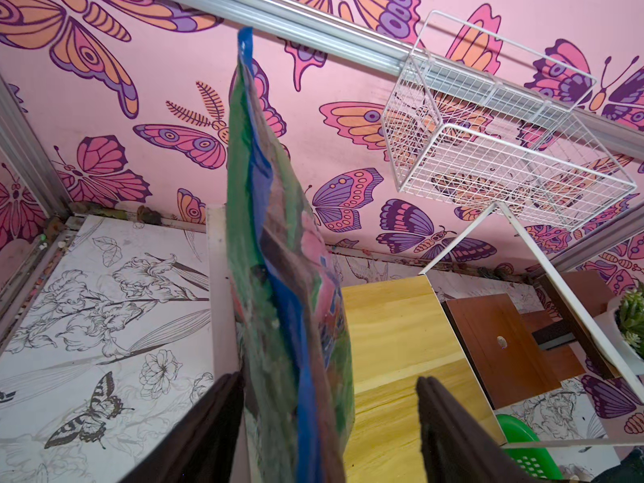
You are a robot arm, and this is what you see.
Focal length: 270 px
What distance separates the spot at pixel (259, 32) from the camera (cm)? 33.4 cm
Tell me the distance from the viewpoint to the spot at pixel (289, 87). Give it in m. 0.385 m
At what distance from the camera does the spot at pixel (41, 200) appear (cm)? 50.8 cm
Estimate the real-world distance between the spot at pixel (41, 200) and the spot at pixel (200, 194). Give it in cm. 27.5 cm
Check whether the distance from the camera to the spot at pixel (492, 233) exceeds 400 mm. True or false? True
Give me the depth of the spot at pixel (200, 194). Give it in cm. 54.3 cm
